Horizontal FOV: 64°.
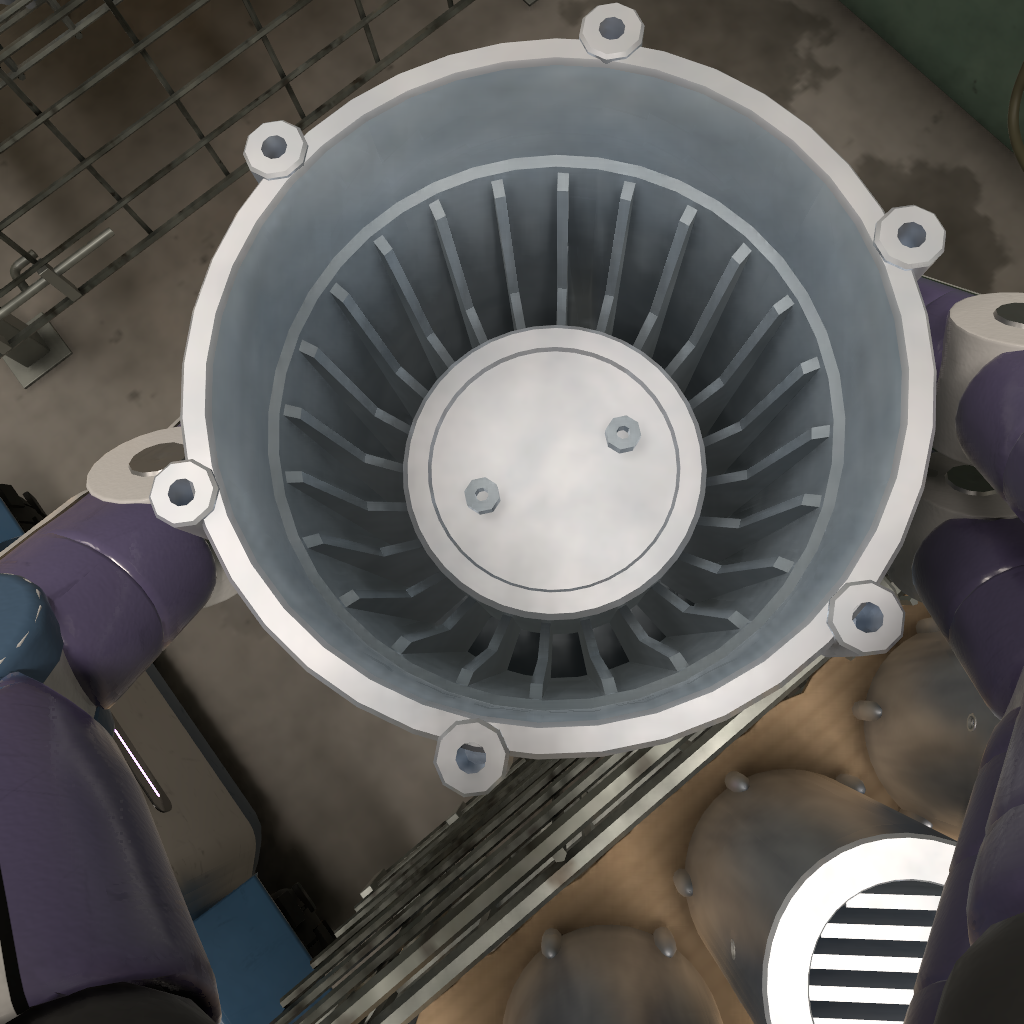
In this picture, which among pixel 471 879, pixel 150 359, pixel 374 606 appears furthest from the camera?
pixel 150 359

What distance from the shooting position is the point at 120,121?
34.99 inches

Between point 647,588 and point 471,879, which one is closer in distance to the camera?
point 647,588

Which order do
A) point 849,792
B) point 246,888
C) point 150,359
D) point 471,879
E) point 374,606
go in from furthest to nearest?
1. point 150,359
2. point 246,888
3. point 471,879
4. point 849,792
5. point 374,606

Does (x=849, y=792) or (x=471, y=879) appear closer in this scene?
(x=849, y=792)

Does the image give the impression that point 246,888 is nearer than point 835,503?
No

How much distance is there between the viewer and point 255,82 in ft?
2.91

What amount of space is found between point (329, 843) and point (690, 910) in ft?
1.59

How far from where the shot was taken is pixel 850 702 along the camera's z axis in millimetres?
333

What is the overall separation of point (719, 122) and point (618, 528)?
0.206ft

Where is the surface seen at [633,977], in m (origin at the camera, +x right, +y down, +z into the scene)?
(0.040, 0.155, 0.270)

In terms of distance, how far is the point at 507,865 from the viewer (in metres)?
0.27

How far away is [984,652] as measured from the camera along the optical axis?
9.2 centimetres

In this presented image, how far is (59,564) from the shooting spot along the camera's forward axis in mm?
89

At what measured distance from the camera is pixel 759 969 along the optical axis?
0.21 m

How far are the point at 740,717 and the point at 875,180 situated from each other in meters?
0.72

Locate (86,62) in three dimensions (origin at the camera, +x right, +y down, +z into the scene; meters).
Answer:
(-0.475, -0.502, 0.908)

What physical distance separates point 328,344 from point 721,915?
0.732 ft

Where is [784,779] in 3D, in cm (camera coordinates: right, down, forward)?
(10.3, 10.1, 30.6)

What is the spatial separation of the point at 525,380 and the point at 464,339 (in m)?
0.03

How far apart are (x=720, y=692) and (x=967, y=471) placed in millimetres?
52

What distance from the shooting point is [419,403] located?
0.509ft

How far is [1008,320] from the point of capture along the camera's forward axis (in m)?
0.09
